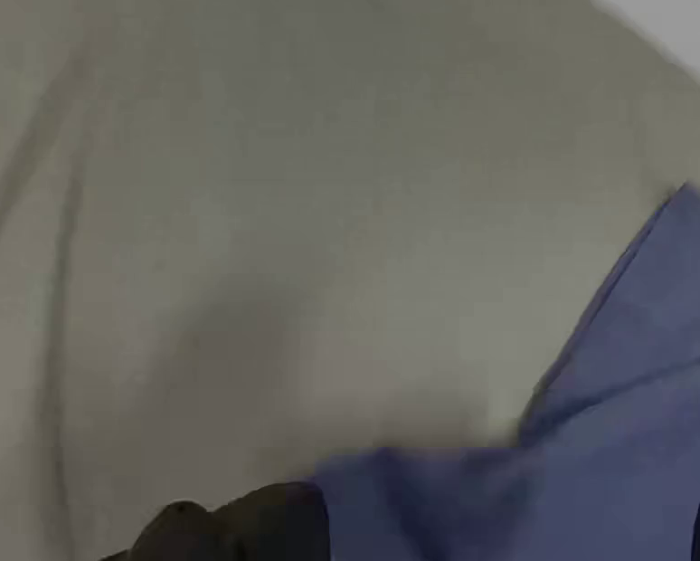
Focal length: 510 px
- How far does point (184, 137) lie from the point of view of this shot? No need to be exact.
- About 24 cm.
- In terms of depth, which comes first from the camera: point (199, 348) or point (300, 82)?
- Point (199, 348).
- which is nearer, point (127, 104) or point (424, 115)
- Point (127, 104).
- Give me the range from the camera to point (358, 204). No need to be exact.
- About 25 cm.
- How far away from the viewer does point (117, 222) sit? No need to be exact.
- About 21 cm.
